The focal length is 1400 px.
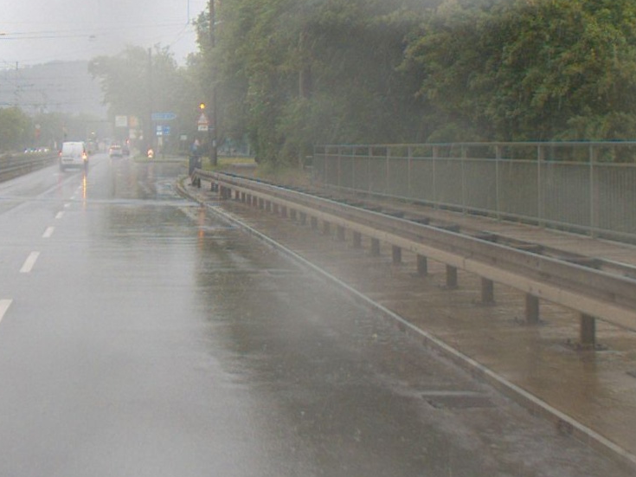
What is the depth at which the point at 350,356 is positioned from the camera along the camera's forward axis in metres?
10.3

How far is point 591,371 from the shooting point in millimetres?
9288

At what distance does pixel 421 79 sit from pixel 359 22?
10.4 ft

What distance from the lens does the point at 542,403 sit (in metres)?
8.68

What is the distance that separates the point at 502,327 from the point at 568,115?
2498 centimetres

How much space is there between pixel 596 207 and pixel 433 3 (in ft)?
72.0

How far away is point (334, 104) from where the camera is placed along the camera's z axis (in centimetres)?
5004

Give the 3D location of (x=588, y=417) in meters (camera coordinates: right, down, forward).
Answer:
(1.48, 0.93, 8.03)

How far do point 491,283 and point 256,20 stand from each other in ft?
112

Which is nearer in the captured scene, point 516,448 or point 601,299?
point 516,448

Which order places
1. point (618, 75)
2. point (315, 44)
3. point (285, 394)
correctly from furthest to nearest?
point (315, 44)
point (618, 75)
point (285, 394)

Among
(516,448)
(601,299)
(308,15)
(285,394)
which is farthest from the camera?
(308,15)

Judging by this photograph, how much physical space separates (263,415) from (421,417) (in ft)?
2.98

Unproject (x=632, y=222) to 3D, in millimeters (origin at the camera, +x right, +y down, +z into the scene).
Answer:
(4081, -225, 18995)

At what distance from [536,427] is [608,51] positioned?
98.1 feet

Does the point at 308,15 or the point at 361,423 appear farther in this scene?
the point at 308,15

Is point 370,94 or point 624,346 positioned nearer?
point 624,346

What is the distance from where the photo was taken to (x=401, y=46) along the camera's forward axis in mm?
43597

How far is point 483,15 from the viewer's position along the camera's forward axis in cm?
3707

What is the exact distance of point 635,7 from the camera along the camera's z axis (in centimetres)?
3848

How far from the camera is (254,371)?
31.5ft

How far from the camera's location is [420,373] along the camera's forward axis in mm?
9638

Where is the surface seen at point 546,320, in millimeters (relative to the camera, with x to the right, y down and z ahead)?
(1833, 626, 11717)
